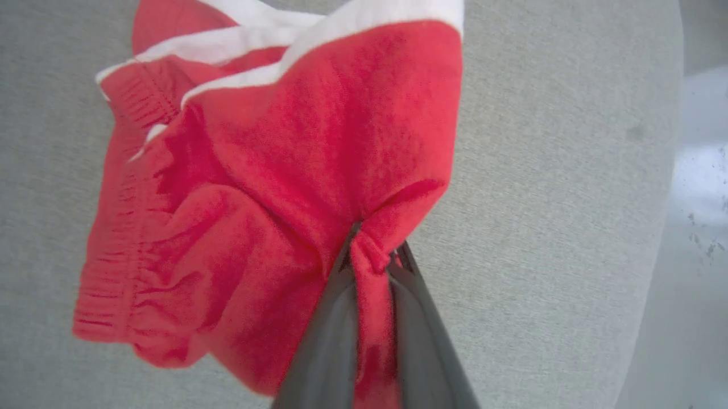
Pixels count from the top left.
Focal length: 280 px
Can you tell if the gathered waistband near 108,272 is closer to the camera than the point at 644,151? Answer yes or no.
Yes.

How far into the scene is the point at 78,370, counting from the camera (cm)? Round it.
I'd estimate 14 cm.

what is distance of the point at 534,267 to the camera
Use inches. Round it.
7 in or so.

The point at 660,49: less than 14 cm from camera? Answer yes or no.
No.

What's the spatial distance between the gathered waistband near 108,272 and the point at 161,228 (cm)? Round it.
Looks like 3 cm.

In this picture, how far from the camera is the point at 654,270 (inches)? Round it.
Roughly 9 in from the viewpoint.

